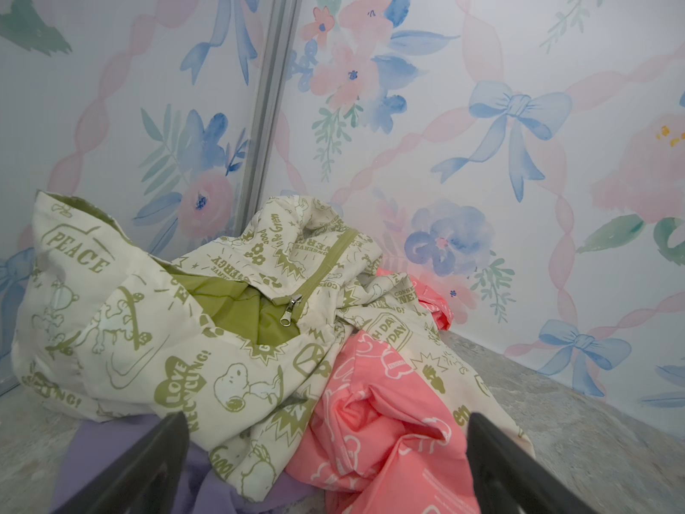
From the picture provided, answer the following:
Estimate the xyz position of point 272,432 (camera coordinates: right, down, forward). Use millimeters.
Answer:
(-50, 117, 199)

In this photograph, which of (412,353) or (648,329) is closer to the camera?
(412,353)

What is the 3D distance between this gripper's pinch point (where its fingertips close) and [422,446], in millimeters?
128

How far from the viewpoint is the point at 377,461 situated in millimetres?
198

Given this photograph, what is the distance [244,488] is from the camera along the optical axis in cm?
18.0

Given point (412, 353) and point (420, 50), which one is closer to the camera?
point (412, 353)

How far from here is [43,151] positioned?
239 millimetres

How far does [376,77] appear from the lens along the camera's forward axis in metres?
0.501

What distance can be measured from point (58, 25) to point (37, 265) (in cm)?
18.1

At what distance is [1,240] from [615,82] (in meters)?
0.747

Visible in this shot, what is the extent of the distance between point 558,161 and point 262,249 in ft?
1.568

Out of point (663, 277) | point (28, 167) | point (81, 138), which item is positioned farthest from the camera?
point (663, 277)

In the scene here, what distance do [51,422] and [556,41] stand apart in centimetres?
72.2

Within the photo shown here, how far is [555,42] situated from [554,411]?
1.698ft

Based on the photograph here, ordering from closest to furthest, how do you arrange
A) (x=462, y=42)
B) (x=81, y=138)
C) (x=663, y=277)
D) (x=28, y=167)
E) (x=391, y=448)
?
1. (x=391, y=448)
2. (x=28, y=167)
3. (x=81, y=138)
4. (x=462, y=42)
5. (x=663, y=277)

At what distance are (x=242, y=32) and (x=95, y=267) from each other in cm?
39.8

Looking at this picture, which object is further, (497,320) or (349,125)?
(497,320)

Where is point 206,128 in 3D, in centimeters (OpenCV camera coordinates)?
(-20.7, -18.1, 42.8)

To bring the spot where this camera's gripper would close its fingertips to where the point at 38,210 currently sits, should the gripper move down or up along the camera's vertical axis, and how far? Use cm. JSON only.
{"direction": "up", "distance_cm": 8.5}

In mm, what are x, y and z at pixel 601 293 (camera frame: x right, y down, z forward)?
(444, 59, 523)

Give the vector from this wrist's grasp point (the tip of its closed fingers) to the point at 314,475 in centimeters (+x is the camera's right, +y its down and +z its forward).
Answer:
(-1.5, 9.9, 11.7)

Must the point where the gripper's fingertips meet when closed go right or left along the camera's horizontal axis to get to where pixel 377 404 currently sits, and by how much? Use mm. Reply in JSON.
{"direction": "right", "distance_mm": 31}

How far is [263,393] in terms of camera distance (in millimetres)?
216

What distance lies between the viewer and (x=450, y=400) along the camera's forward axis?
260 millimetres

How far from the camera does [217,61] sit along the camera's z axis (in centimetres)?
40.1

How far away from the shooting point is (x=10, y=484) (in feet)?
0.599

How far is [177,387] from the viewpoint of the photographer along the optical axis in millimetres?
185
